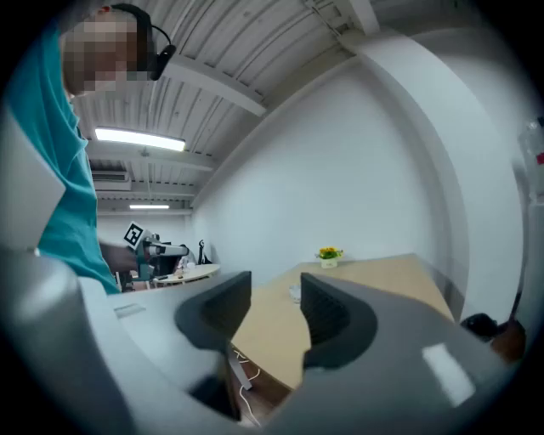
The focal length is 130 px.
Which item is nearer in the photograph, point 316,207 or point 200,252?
point 316,207

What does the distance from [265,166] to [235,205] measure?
0.874 m

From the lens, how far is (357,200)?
33.41 inches

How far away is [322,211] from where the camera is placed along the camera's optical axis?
105.3cm

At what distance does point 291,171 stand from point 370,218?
827mm

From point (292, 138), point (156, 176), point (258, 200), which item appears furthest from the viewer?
point (156, 176)

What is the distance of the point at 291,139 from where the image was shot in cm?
123.6

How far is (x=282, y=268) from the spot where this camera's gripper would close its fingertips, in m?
1.418

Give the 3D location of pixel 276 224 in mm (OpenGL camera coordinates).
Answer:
(42, -135, -1431)

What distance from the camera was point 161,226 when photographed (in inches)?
153.69

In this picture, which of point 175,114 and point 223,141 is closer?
point 175,114

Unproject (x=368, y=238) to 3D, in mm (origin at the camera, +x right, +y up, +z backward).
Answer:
(691, -186, -791)

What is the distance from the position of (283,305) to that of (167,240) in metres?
5.366

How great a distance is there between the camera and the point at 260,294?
668mm

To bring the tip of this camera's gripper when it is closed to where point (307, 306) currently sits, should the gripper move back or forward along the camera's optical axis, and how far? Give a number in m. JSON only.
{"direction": "back", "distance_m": 0.019}

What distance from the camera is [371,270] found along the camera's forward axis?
1.993ft

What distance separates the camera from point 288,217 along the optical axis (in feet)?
4.303

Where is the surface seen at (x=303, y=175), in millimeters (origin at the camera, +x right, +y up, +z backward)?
(292, 352, -1164)

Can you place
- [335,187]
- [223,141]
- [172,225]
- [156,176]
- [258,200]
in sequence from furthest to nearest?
[172,225], [156,176], [223,141], [258,200], [335,187]

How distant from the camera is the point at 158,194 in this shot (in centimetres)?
301.1

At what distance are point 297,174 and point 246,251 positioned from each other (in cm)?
132.3

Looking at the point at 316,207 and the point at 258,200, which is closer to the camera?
the point at 316,207

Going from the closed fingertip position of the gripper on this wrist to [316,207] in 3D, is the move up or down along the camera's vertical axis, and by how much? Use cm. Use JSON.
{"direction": "up", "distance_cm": 9.7}

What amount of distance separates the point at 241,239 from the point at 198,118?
6.394 feet

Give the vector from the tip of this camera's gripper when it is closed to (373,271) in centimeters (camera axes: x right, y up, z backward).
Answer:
(58.7, -28.6, -48.0)

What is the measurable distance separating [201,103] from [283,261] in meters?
2.247

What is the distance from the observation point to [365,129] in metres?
0.744
